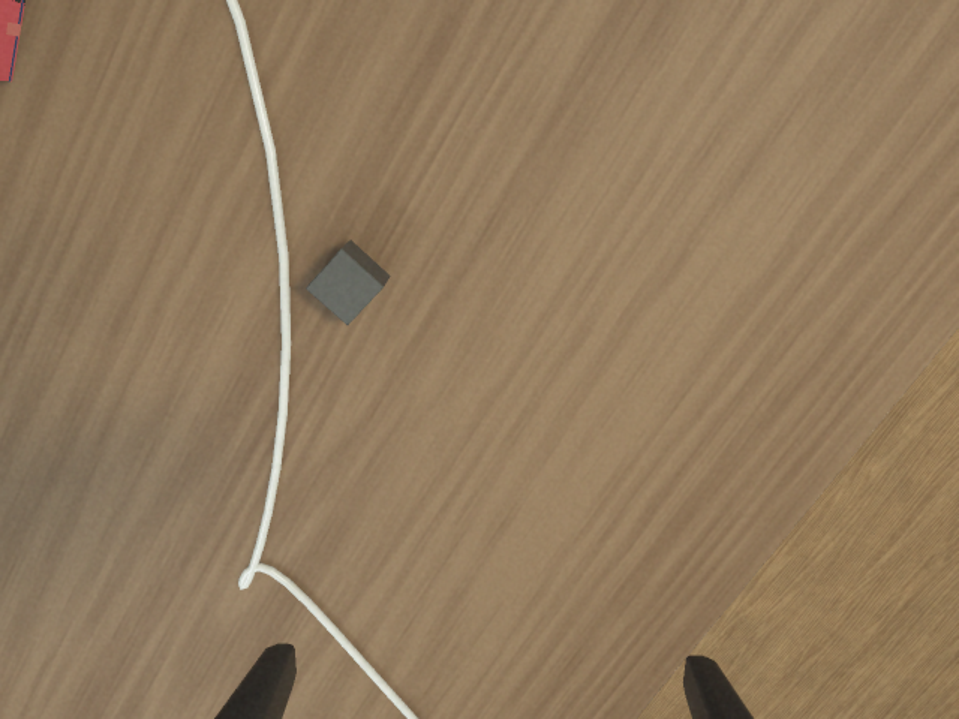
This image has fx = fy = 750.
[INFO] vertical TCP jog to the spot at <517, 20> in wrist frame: up by 10.7 cm
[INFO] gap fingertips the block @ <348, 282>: 26.9 cm
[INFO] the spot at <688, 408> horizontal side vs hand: right
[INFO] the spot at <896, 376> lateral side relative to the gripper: right
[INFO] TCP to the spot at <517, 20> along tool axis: 28.8 cm
